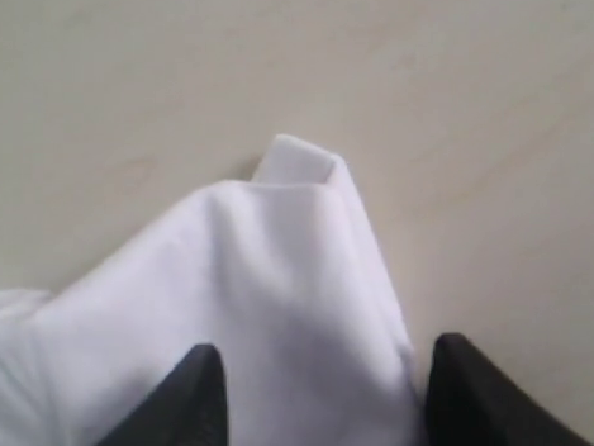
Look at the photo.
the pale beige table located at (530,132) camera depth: 12.9 cm.
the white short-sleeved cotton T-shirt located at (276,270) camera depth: 12.8 cm.
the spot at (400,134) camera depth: 14.2 cm.
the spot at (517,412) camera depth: 8.6 cm.
